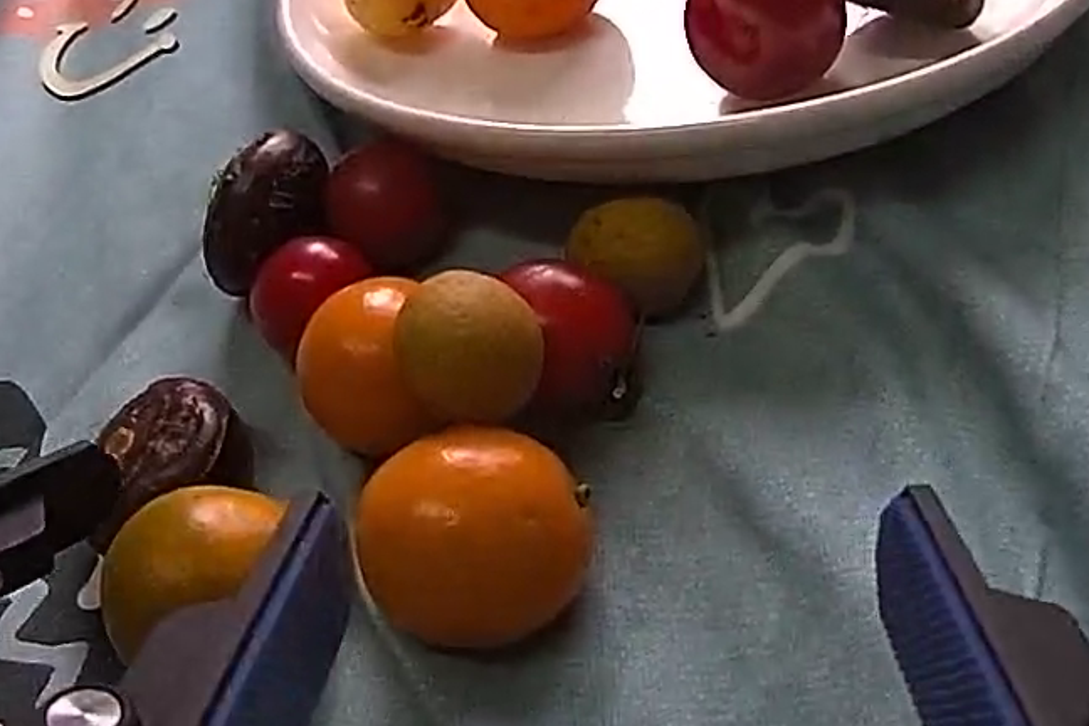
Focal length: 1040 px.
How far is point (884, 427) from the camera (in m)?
0.18
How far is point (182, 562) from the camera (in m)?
0.16
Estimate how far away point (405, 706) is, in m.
0.16
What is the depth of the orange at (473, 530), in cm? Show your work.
Actual size ≈ 3.6 cm
Opposite edges: (473, 427), (473, 647)
Size in pixels = 647 − 427 = 220 px
Depth = focal length × actual size ÷ size in pixels = 1040 × 3.6 ÷ 220 = 17.0 cm
